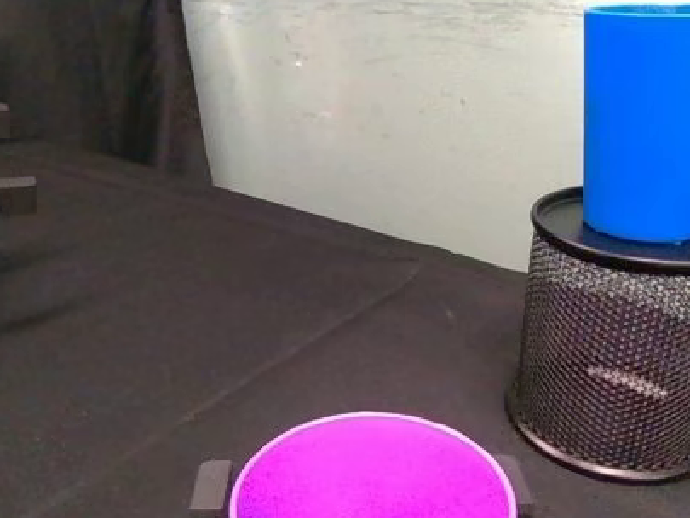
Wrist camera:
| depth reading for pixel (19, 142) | 807 mm |
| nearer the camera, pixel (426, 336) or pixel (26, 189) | pixel (26, 189) |
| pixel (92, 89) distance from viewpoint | 858 mm |
